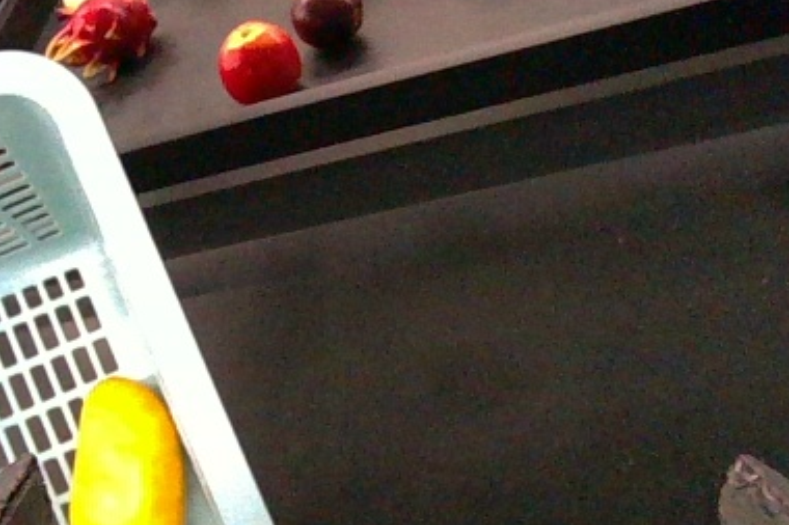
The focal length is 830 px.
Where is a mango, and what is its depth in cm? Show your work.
Position in the image: (127, 490)
Endpoints: (73, 484), (186, 493)
Size in pixels = √((186 − 73)² + (493 − 484)²) = 113 px
Real size ≈ 6.1 cm
Depth = focal length × real size / size in pixels = 830 × 6.1 / 113 = 44.8 cm
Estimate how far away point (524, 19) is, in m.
0.892
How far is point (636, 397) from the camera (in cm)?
55.0
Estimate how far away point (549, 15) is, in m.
0.882
